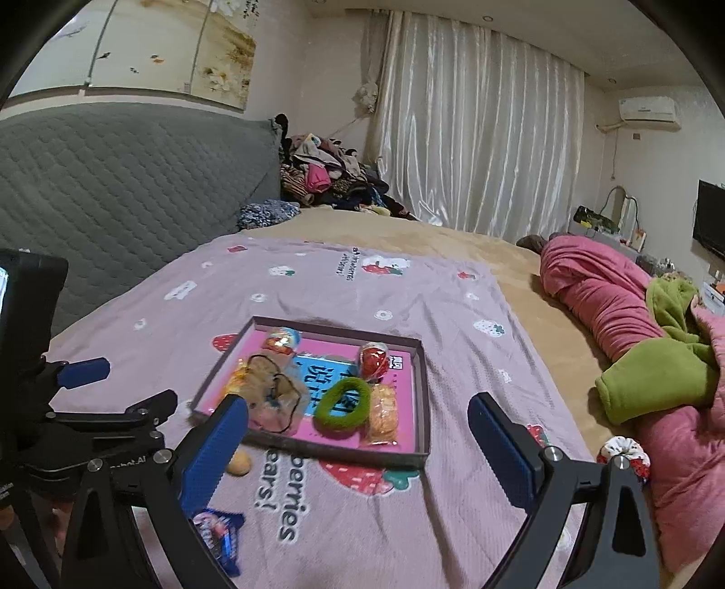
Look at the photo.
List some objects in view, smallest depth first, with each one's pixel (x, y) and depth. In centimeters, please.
- small brown ball: [240, 464]; 26.1 cm
- green fuzzy hair tie: [353, 420]; 31.6 cm
- wrapped bread snack: [383, 420]; 32.7 cm
- red wrapped candy: [373, 362]; 39.5 cm
- pink rectangular box: [407, 375]; 43.4 cm
- clothes pile: [315, 171]; 164.7 cm

